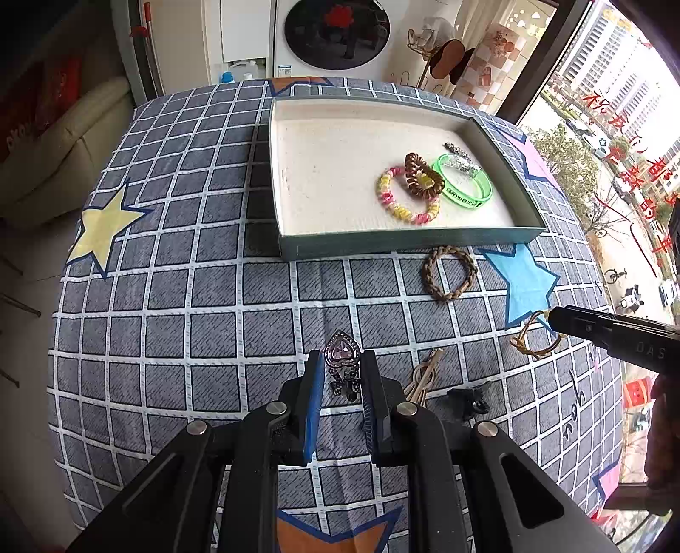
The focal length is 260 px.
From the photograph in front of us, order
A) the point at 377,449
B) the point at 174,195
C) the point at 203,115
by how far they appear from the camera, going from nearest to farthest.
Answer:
the point at 377,449, the point at 174,195, the point at 203,115

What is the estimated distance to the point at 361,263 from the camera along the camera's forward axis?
21.4 centimetres

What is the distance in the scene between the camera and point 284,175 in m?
0.24

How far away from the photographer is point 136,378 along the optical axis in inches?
5.90

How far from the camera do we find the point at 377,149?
26.8 cm

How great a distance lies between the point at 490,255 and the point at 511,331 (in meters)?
0.08

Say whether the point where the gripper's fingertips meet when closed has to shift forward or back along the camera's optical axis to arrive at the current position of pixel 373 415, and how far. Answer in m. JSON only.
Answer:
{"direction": "back", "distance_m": 0.055}

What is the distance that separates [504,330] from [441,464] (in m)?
0.21

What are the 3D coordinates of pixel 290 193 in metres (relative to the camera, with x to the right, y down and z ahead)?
(-0.048, -0.090, 0.228)

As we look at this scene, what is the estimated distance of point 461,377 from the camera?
0.624 ft

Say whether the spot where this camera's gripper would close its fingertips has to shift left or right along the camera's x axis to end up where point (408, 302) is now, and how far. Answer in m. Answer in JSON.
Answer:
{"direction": "right", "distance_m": 0.053}

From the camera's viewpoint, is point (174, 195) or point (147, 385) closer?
point (147, 385)

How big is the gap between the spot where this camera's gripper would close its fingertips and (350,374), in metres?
0.01

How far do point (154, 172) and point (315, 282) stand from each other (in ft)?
0.78

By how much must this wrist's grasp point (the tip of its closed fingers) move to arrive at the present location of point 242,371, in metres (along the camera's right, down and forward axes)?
(-0.070, 0.022, 0.038)

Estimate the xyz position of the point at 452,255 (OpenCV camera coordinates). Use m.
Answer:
(0.104, -0.034, 0.233)

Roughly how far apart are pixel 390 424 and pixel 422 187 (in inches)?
9.44

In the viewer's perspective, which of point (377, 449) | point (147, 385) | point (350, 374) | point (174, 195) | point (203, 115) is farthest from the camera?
point (203, 115)

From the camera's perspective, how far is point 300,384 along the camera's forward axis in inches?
3.63

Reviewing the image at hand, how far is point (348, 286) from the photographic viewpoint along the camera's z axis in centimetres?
20.4

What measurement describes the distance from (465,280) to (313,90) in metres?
0.34

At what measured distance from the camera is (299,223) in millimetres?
217

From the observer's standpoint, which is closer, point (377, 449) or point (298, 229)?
point (377, 449)

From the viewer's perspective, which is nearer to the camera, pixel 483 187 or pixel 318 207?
pixel 318 207

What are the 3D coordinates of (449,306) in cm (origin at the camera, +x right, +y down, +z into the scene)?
(9.2, 1.3, 21.2)

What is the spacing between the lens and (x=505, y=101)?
0.81m

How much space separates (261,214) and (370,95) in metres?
0.29
